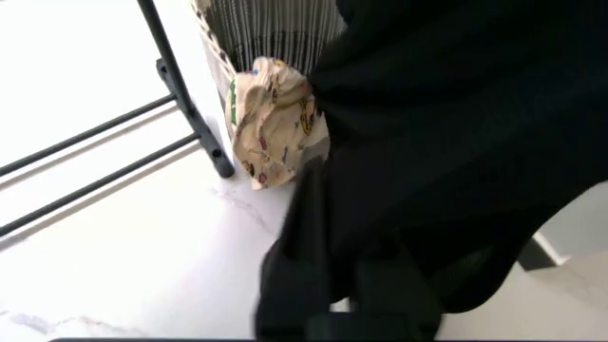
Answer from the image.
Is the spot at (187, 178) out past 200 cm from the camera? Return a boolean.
False
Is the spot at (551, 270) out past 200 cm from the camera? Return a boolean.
False
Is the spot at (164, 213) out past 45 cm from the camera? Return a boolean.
True
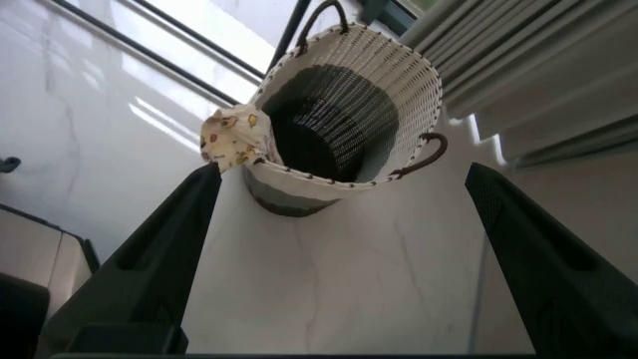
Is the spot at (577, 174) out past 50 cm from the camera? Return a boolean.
True
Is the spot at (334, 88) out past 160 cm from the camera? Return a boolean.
False
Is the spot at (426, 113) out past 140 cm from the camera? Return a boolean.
False
